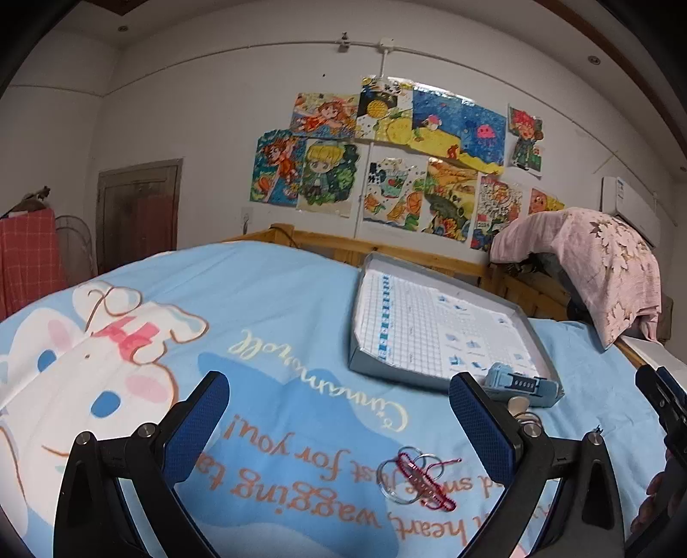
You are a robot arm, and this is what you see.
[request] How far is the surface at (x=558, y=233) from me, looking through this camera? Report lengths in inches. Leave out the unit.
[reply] 23.5
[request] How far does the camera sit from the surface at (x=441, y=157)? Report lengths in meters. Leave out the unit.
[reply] 1.050
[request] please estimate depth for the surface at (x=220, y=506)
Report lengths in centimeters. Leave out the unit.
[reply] 11.2
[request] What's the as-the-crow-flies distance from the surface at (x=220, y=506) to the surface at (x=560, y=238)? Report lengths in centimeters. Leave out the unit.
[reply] 93.9
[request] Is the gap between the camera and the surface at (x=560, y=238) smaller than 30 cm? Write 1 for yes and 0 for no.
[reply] 0
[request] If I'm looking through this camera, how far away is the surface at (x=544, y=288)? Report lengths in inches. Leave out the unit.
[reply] 31.2
